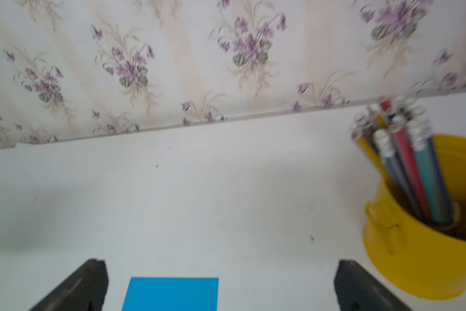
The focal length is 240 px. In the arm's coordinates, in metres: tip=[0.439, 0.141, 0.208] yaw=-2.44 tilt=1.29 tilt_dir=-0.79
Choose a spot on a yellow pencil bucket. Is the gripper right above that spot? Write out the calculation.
Yellow pencil bucket: pixel (452, 219)
Going straight down, the gripper lands: below the image
Error right in the image ≈ 0.159 m
Error up in the image ≈ 0.062 m
Image right, in the arm's axes = (cos(yaw), sin(yaw)) = (cos(-2.44), sin(-2.44)) = (-0.764, -0.645)
Image up, in the arm's axes = (-sin(yaw), cos(yaw)) = (0.645, -0.764)
Move = error right * image right + error up * image up = 0.159 * (-0.764, -0.645) + 0.062 * (0.645, -0.764) = (-0.081, -0.150) m
Target = tip + move = (0.439, 0.141) + (-0.081, -0.150) = (0.358, -0.009) m
Length of the move = sqrt((-0.081)^2 + (-0.150)^2) = 0.170 m
Lined up (within 0.02 m)? 0.170 >= 0.02, so no
